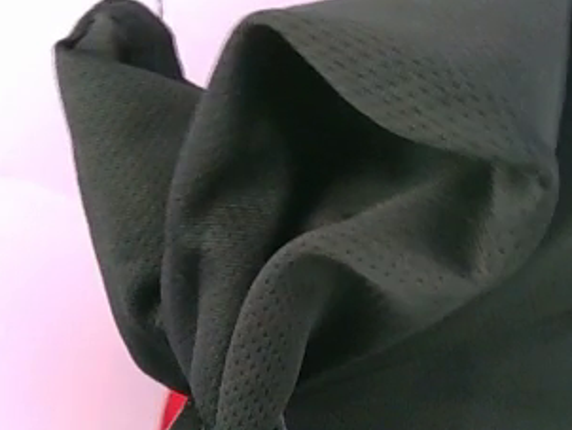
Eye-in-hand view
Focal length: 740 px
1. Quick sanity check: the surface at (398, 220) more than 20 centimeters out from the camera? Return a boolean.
false
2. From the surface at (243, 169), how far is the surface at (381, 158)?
Best guess: 2.3 centimeters.
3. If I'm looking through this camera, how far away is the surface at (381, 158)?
It's 12.1 centimeters away.
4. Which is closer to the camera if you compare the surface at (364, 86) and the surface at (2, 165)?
Closer: the surface at (364, 86)
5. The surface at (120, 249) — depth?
It's roughly 11.7 centimeters from the lens.
